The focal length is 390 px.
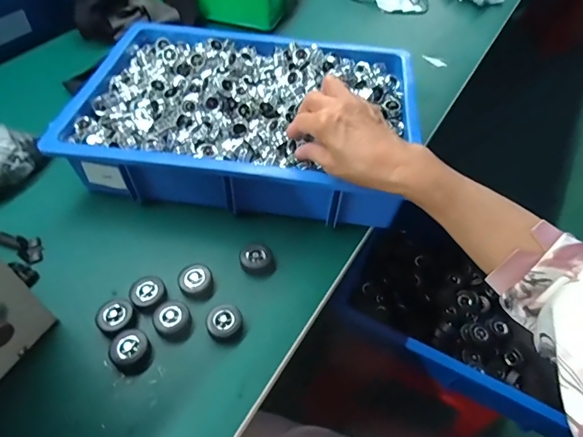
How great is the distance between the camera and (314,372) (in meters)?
1.02

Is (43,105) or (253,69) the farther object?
(43,105)

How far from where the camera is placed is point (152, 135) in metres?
0.48

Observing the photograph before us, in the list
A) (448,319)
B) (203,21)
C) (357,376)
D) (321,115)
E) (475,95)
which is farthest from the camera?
(475,95)

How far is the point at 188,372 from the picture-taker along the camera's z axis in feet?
1.28

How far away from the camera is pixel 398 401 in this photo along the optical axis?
0.98 m

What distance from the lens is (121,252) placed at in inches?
18.94

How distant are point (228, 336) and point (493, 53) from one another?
6.465 feet

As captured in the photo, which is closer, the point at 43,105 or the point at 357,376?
the point at 43,105

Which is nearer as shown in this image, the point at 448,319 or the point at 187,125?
the point at 187,125

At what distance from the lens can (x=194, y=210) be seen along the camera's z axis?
1.672ft

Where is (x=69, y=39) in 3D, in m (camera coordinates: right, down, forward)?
(-0.426, -0.342, 0.745)

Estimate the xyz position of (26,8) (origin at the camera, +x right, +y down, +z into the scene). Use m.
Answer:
(-0.480, -0.381, 0.703)

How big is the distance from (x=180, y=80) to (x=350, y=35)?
18.76 inches

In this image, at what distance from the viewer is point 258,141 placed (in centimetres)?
47.6

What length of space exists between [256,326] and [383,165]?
0.22 metres

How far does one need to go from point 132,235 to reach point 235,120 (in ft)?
0.65

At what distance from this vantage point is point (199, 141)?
48.8cm

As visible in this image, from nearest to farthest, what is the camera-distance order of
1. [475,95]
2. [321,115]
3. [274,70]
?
[321,115]
[274,70]
[475,95]

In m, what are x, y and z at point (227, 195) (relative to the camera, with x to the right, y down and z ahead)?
(-0.078, -0.027, 0.475)

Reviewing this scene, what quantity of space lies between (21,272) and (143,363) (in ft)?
0.61

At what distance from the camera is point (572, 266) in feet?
1.18

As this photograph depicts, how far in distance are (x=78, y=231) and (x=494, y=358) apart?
0.68 metres
